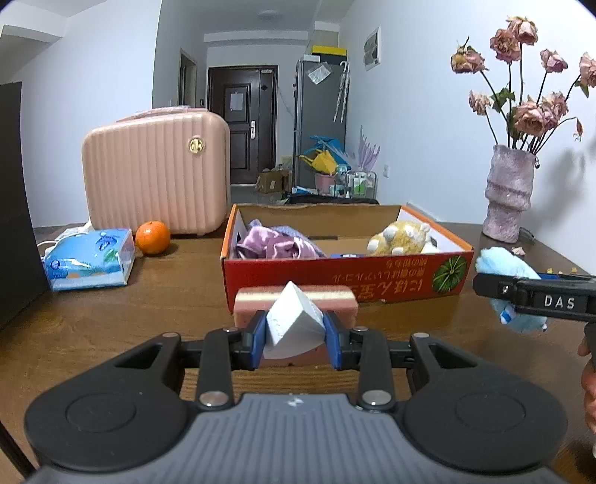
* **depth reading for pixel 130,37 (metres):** 1.76
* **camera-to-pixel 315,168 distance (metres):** 2.68
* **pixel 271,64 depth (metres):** 3.87
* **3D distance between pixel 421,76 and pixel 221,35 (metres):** 3.73
